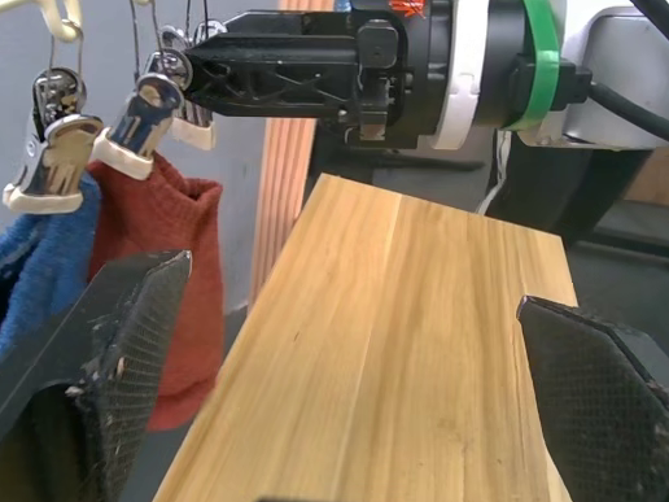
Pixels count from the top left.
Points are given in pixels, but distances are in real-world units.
Give an estimate of the distance between the point at x=657, y=439 and the point at x=302, y=471.
=> 30.8 cm
Which is nearer to the camera, would you say: the point at x=482, y=26 or the point at x=624, y=375?
=> the point at x=624, y=375
What depth would a depth sensor at the camera report for the point at x=657, y=439?
=> 6.7 cm
Which has the larger distance to the camera, the point at x=582, y=339 or the point at x=302, y=471?
=> the point at x=302, y=471
What's the range from the camera to the point at x=412, y=366?
=> 40.8 cm
At what distance from the camera does the point at x=451, y=11 appear?
=> 16.4 cm
Tell me the distance between the point at x=451, y=11 and the point at x=624, y=375.
=> 13.0 cm
